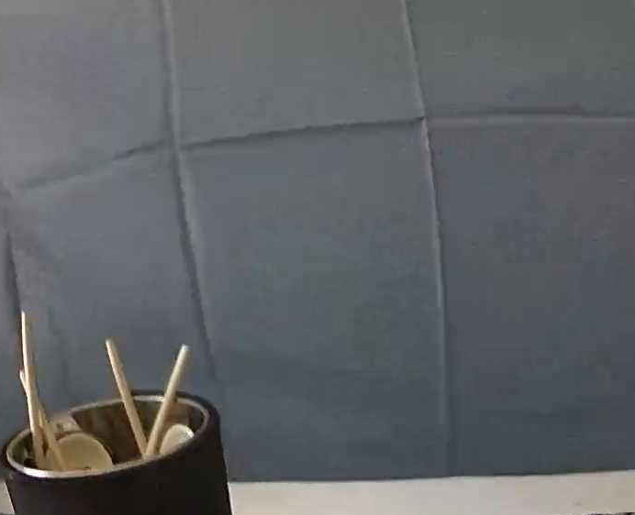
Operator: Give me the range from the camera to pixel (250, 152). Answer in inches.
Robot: 18.2 inches, roughly.
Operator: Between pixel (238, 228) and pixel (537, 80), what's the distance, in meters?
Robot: That's roughly 0.280 meters.
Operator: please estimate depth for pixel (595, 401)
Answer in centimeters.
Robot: About 44.1 centimeters.
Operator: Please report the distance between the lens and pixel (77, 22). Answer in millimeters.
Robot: I'd say 477 millimeters.
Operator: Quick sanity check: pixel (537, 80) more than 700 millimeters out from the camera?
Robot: nope
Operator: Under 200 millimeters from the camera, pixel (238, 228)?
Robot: nope
